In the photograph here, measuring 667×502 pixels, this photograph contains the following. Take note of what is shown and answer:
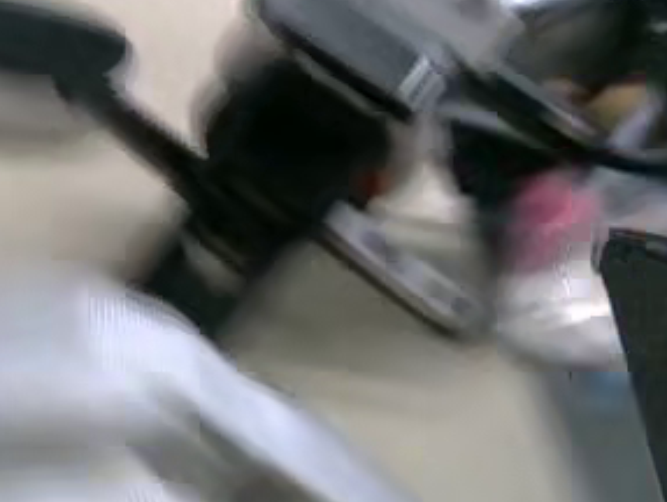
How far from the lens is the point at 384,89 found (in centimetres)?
21.8

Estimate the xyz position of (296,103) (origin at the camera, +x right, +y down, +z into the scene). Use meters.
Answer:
(-0.010, -0.039, 0.240)

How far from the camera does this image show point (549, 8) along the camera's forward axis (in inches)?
10.91

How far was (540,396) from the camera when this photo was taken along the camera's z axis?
1.029ft

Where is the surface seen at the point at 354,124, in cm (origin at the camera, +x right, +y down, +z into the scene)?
(0.5, -3.3, 23.7)

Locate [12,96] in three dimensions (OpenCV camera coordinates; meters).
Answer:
(-0.121, -0.059, 0.331)

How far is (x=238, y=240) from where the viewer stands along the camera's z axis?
0.823 ft

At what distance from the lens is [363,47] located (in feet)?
0.714

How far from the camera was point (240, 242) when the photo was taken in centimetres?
25.1

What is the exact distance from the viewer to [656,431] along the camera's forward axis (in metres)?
0.098

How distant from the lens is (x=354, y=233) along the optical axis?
245 mm

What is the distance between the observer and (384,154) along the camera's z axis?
24.2 centimetres
